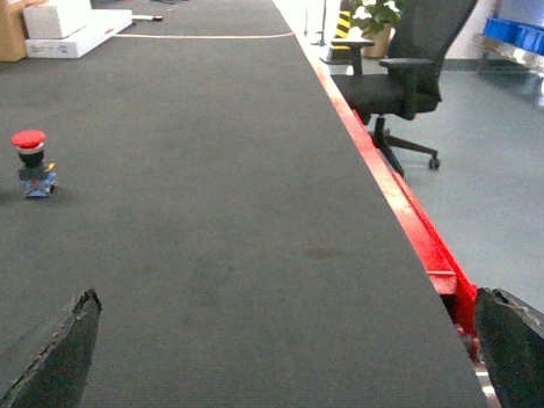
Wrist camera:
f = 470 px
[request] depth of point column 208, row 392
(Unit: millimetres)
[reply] The camera is 341mm from point column 208, row 392.
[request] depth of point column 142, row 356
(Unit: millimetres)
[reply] The camera is 363mm from point column 142, row 356.
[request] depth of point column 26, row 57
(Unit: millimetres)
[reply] The camera is 1168mm from point column 26, row 57.
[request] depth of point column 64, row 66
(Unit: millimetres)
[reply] The camera is 1108mm from point column 64, row 66.
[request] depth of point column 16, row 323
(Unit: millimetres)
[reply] The camera is 381mm from point column 16, row 323.
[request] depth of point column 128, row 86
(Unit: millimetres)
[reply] The camera is 986mm from point column 128, row 86.
